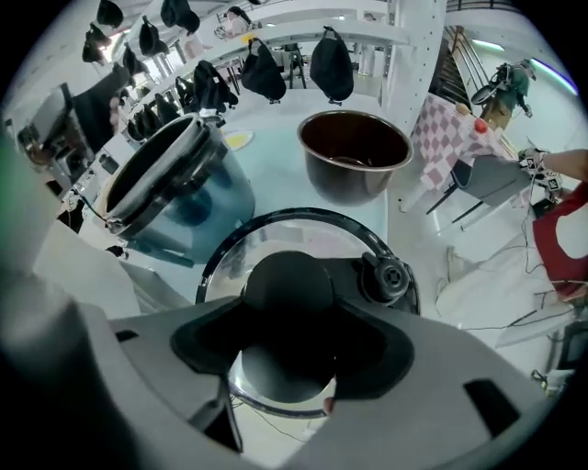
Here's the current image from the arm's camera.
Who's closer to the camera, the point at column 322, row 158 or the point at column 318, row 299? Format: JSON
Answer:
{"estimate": "point at column 318, row 299"}
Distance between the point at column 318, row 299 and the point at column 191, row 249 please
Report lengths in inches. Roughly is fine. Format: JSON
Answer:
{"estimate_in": 9}
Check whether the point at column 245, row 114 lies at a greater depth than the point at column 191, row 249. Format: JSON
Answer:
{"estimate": true}
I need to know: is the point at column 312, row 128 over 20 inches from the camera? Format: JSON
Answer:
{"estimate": false}
